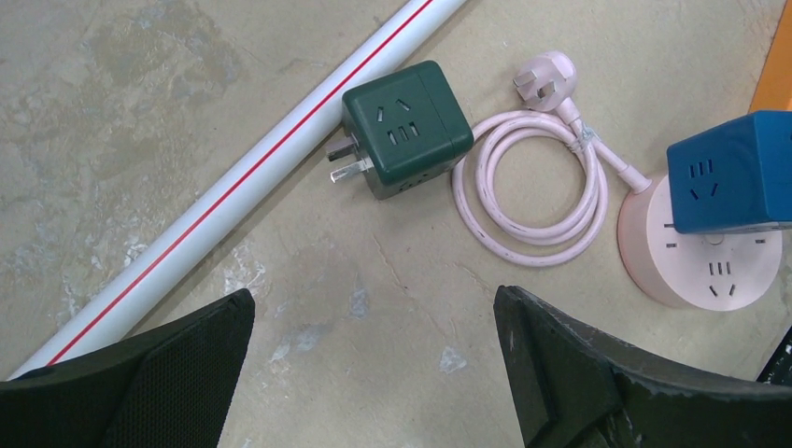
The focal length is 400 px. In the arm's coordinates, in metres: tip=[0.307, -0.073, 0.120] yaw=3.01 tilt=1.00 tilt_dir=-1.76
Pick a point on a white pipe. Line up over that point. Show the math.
White pipe: at (141, 285)
Where the gripper would land: (373, 292)
Offset right in the picture ≈ -0.126 m
Offset up in the picture ≈ 0.004 m
Picture right, in the arm's axes = (cos(yaw), sin(yaw)) = (cos(3.01), sin(3.01)) = (-0.991, 0.131)
Picture up, in the arm's axes = (-sin(yaw), cos(yaw)) = (-0.131, -0.991)
Move = offset right · picture right + offset up · picture up = -0.126 · (-0.991, 0.131) + 0.004 · (-0.131, -0.991) = (0.124, -0.020) m
New position = tip + move = (0.307, -0.073) + (0.124, -0.020) = (0.431, -0.093) m
Distance to move = √(0.124² + (-0.020)²) = 0.126 m
Lined up already (within 0.02 m)? 0.126 ≥ 0.02, so no
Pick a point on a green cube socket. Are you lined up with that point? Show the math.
Green cube socket: at (408, 142)
Where the gripper would land: (373, 292)
Offset right in the picture ≈ 0.016 m
Offset up in the picture ≈ 0.078 m
Picture right, in the arm's axes = (cos(yaw), sin(yaw)) = (cos(3.01), sin(3.01)) = (-0.991, 0.131)
Picture up, in the arm's axes = (-sin(yaw), cos(yaw)) = (-0.131, -0.991)
Move = offset right · picture right + offset up · picture up = 0.016 · (-0.991, 0.131) + 0.078 · (-0.131, -0.991) = (-0.026, -0.075) m
New position = tip + move = (0.307, -0.073) + (-0.026, -0.075) = (0.281, -0.148) m
Distance to move = √((-0.026)² + (-0.075)²) = 0.079 m
Lined up (within 0.02 m)? 0.079 ≥ 0.02, so no
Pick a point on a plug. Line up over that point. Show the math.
Plug: at (545, 81)
Where the gripper would land: (373, 292)
Offset right in the picture ≈ 0.109 m
Offset up in the picture ≈ 0.135 m
Picture right, in the arm's axes = (cos(yaw), sin(yaw)) = (cos(3.01), sin(3.01)) = (-0.991, 0.131)
Picture up, in the arm's axes = (-sin(yaw), cos(yaw)) = (-0.131, -0.991)
Move = offset right · picture right + offset up · picture up = 0.109 · (-0.991, 0.131) + 0.135 · (-0.131, -0.991) = (-0.126, -0.120) m
New position = tip + move = (0.307, -0.073) + (-0.126, -0.120) = (0.181, -0.193) m
Distance to move = √((-0.126)² + (-0.120)²) = 0.174 m
Lined up already (within 0.02 m)? 0.174 ≥ 0.02, so no
